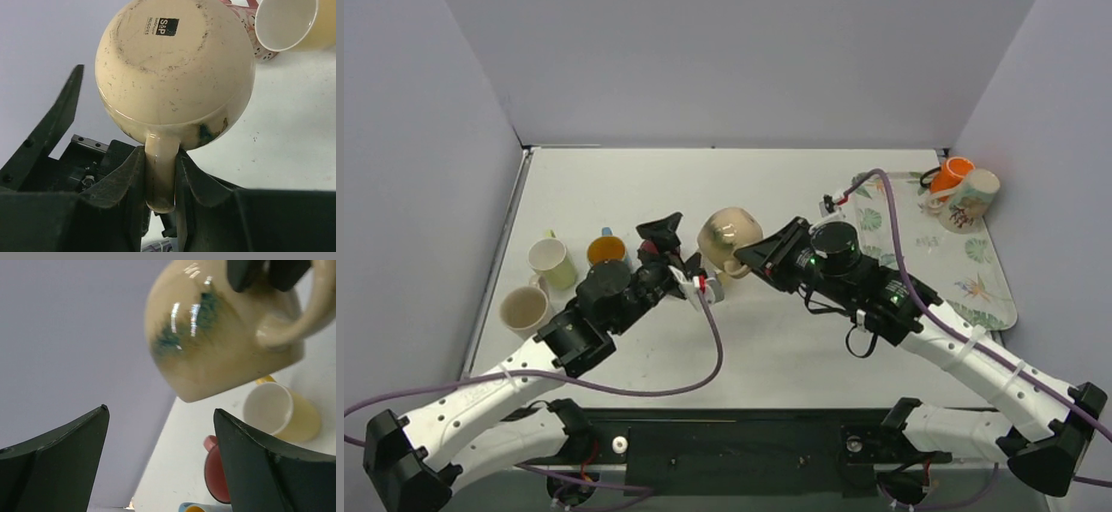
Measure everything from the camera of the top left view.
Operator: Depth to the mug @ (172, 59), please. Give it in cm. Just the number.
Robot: 11.5
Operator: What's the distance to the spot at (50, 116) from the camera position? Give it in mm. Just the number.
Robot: 209
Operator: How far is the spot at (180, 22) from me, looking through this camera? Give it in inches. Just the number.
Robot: 4.8
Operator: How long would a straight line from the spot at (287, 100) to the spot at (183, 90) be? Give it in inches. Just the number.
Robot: 13.1
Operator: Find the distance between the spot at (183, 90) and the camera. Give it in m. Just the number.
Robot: 0.113
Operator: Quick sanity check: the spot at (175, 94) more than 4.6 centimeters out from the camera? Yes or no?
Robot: yes
